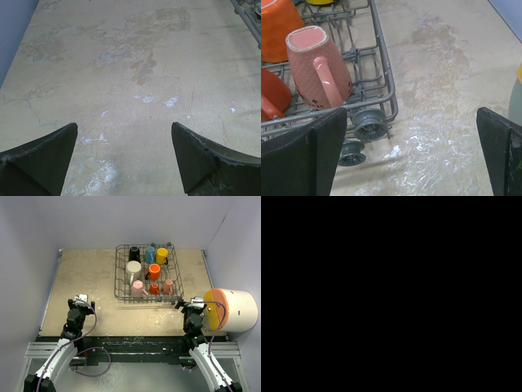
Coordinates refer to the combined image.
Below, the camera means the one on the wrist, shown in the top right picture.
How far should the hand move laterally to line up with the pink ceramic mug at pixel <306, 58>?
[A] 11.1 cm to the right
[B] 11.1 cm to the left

[B] 11.1 cm to the left

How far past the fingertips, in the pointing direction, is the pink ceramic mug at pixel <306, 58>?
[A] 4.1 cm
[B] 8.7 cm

[B] 8.7 cm

